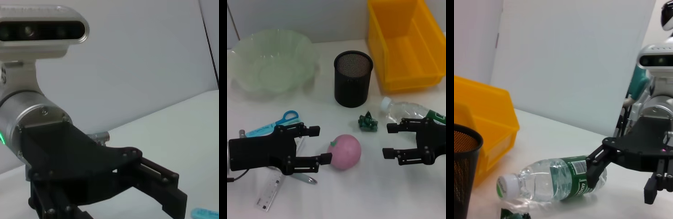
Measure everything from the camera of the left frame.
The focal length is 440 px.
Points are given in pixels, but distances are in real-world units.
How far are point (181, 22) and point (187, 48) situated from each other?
2.22 inches

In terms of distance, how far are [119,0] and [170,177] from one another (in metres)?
0.591

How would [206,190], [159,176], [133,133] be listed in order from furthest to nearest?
[133,133] > [206,190] > [159,176]

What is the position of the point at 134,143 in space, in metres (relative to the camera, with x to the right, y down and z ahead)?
(0.044, 0.060, 0.778)

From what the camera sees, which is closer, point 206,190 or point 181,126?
point 206,190

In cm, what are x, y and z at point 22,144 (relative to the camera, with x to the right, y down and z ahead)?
(-7.1, 2.9, 37.2)

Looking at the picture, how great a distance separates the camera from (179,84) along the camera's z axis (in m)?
0.932

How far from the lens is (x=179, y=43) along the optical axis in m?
0.914

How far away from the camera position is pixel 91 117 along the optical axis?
0.888 metres

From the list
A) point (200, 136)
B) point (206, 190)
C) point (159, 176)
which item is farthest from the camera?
point (200, 136)

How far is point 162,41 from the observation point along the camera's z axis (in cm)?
90.1

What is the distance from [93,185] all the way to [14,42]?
0.414 ft

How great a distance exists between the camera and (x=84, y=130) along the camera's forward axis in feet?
2.915

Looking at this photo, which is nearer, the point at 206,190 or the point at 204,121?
the point at 206,190

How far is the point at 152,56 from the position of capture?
900 mm

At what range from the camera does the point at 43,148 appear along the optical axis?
1.140ft

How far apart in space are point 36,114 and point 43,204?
106 mm

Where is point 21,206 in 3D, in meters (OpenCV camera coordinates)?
(-0.130, 0.144, 0.662)

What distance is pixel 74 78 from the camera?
2.826ft

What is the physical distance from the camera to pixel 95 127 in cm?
89.5

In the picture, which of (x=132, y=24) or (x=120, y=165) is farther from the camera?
(x=132, y=24)

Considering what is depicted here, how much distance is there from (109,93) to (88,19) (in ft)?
0.480

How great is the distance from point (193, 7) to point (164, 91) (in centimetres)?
18.0
